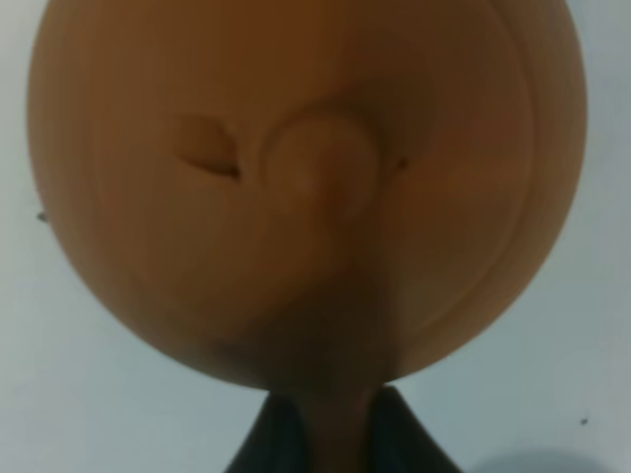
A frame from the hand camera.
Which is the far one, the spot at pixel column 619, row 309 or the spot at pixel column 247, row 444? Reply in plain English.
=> The farther one is the spot at pixel column 619, row 309.
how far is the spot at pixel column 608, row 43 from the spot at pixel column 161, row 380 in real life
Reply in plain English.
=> Approximately 178 mm.
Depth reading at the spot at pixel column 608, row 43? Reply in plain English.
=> The depth is 223 mm.
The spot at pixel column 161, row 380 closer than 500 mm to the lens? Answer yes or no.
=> Yes.
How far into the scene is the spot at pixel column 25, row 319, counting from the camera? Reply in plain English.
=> The spot at pixel column 25, row 319 sits about 204 mm away.
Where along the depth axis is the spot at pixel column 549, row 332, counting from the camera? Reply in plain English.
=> Somewhere near 235 mm.
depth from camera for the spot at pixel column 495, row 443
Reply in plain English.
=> I'd say 235 mm.
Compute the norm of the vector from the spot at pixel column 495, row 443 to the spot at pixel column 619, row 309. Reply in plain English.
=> Somewhere around 63 mm.
